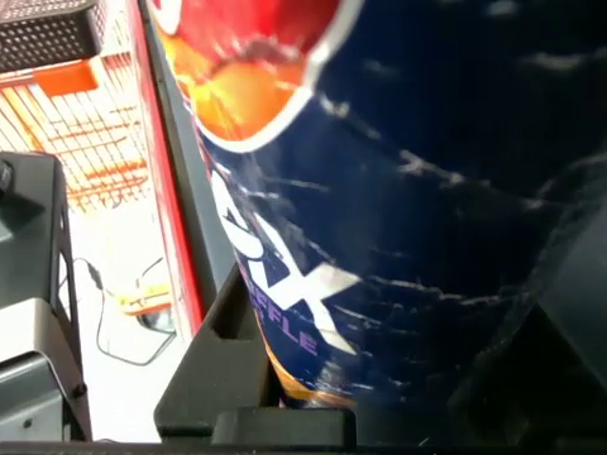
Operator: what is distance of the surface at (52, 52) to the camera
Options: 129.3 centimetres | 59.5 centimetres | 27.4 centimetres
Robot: 59.5 centimetres
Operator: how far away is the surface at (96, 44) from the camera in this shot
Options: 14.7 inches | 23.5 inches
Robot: 23.5 inches
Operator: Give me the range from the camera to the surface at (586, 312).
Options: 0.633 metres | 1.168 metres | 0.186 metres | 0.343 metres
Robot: 0.186 metres
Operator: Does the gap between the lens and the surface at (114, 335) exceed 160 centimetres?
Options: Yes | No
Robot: No
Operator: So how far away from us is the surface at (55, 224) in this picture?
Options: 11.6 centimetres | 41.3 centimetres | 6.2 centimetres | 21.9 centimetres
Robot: 41.3 centimetres
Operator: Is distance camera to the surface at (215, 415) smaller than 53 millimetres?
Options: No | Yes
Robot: No
